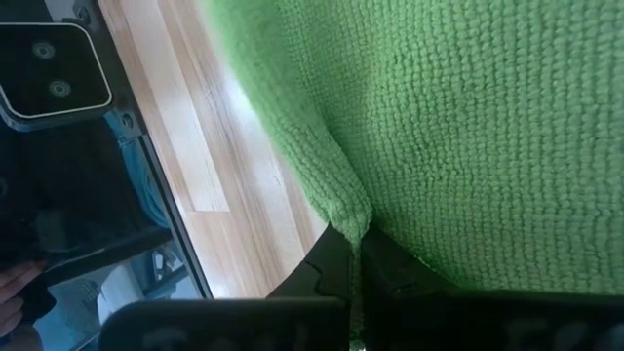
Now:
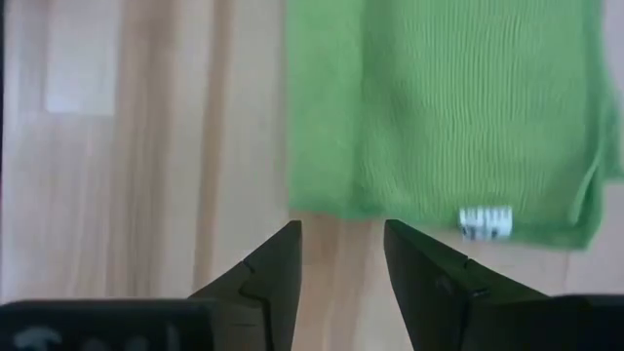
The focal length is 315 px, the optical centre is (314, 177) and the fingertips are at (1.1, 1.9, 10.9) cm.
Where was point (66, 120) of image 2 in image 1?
[208, 215]
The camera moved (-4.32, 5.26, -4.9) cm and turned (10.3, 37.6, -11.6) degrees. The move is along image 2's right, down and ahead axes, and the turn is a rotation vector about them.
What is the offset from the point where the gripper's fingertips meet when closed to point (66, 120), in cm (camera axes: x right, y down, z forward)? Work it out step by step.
Same point in image 1: (208, 215)
Lens distortion: small
With the camera's turn undone = (208, 215) rotated by (-10.3, -37.6, 11.6) degrees = (-196, 254)
Disparity in x = -196 - 66 = -262 px
Pixels from centre = -196 - 314 = -510 px
Depth = (focal length * move right - pixels from centre * move ahead) / disparity = (315 * (-4.32) - (-510) * (-4.9)) / (-262) = (-1360.8 - 2499) / (-262) = -3859.8 / (-262) = 14.7 cm
Right of the camera = (x - centre x) * depth / focal length = (66 - 314) * 14.7 / 315 = -11.6 cm
Down from the camera = (y - centre y) * depth / focal length = (120 - 177) * 14.7 / 315 = -2.7 cm
Offset = (right, down, depth) - fingertips = (-11.6, -2.7, 14.7) - (1.1, 1.9, 10.9) = (-12.7, -4.6, 3.8) cm
Between the fingers? no
